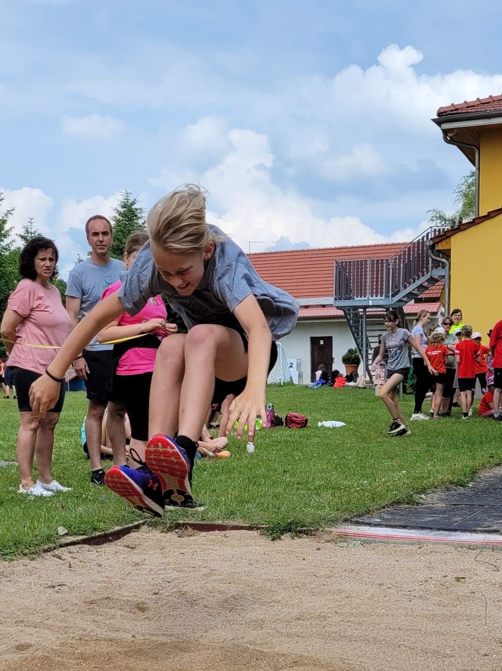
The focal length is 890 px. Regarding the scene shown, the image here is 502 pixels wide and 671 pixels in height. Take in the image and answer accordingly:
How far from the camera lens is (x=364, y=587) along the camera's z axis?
4487 millimetres

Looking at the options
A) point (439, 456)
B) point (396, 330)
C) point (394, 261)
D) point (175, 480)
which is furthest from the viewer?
point (394, 261)

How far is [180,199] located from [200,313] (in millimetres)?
698

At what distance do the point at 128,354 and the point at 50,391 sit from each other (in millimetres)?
2389

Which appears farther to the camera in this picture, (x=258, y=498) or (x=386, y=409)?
(x=386, y=409)

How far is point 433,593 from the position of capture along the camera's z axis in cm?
437

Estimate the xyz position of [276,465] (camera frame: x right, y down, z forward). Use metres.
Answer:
(0.26, 1.34, 9.13)

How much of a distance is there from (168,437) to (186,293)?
0.64 meters

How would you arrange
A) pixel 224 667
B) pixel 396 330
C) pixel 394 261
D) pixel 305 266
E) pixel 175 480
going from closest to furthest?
1. pixel 224 667
2. pixel 175 480
3. pixel 396 330
4. pixel 394 261
5. pixel 305 266

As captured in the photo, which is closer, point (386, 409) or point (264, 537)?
point (264, 537)

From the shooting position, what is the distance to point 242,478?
802cm

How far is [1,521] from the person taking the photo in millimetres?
5899

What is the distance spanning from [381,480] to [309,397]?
16885mm

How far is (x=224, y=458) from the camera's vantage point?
979 centimetres

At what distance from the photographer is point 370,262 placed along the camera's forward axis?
29601 mm

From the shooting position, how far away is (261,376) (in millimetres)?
3487

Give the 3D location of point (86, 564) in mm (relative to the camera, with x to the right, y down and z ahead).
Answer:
(-937, 1299, 4989)

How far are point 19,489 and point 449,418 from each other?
977 cm

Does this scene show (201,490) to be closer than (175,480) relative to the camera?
No

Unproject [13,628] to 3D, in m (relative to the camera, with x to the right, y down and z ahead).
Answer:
(-1.03, 1.27, 3.80)

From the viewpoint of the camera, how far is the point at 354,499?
22.4ft

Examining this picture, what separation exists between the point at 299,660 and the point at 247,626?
492 mm

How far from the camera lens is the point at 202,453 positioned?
32.7 ft
